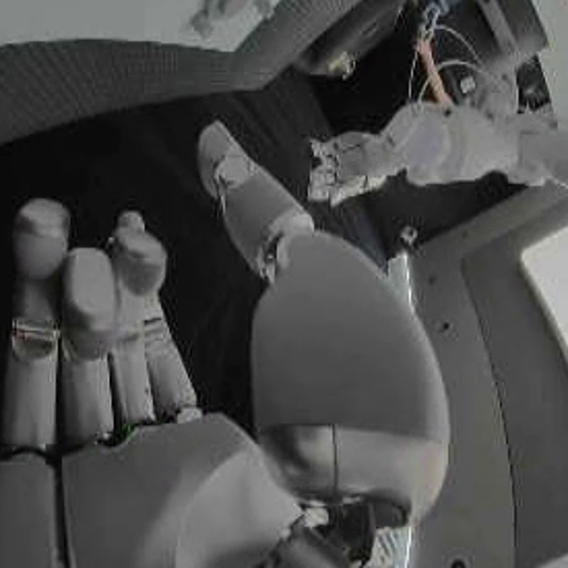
How much farther than the spot at (182,73) is the spot at (453,269) from the camera? Tell me briefly.
Answer:
Something like 2357 millimetres.
Which is nearer to the camera, would you say: the spot at (240,40) or the spot at (440,246)? Tell me briefly.
Answer:
The spot at (240,40) is in front.
camera to the spot at (370,23) distance pls
Tell me briefly.
Answer:
Looks like 1156 millimetres.
